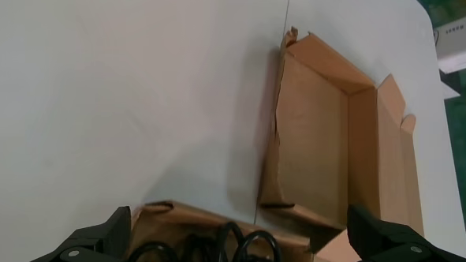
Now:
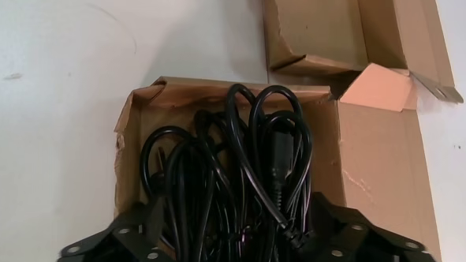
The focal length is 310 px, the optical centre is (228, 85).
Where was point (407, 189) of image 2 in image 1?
out of view
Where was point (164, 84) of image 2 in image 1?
[171, 207]
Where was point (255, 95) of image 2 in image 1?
[244, 235]
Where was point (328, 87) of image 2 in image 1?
[308, 240]
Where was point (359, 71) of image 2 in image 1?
[337, 230]
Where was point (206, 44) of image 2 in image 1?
[211, 169]
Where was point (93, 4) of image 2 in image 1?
[130, 114]
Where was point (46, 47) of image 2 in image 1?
[81, 143]
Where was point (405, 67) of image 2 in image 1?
hidden
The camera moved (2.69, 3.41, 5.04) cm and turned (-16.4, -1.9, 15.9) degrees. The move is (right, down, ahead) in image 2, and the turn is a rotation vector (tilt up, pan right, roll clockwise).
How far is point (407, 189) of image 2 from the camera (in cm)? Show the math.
Same point in image 1: out of view, so can't triangulate
Depth by eye ≈ 36.9 cm
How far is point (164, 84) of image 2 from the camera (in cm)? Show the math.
Same point in image 1: (171, 207)
Lens distortion: small
Corrected for the turn = (171, 207) rotated by (16.4, 1.9, -15.9) degrees = (206, 122)
Disparity in x = 206 − 164 = 42 px
Pixels from centre = 206 − 228 = -22 px
Depth = (focal length × move right − pixels from centre × move ahead) ÷ disparity = (310 × 2.69 − (-22) × 5.04) ÷ 42 = (833.9 − (-110.88)) ÷ 42 = 944.78 ÷ 42 = 22.5 cm
